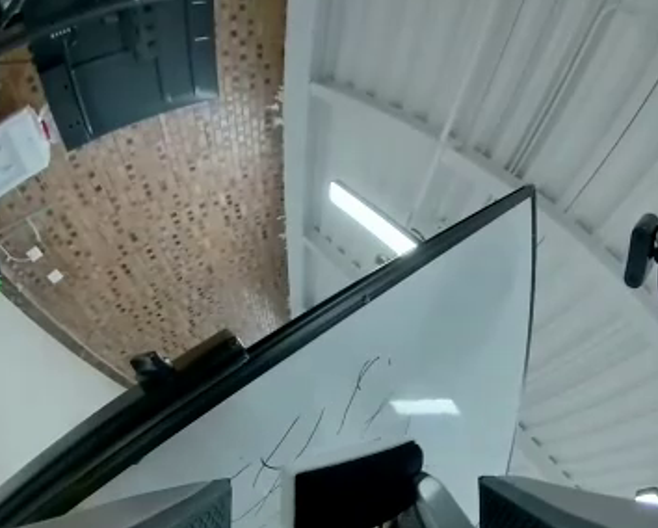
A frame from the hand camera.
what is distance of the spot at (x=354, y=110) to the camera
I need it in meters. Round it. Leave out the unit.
2.1

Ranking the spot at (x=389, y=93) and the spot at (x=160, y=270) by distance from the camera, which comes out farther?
spot at (x=160, y=270)

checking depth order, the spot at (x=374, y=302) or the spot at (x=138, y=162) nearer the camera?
spot at (x=374, y=302)

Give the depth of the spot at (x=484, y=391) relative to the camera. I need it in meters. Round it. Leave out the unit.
0.4

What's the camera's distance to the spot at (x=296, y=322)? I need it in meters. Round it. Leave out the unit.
0.2

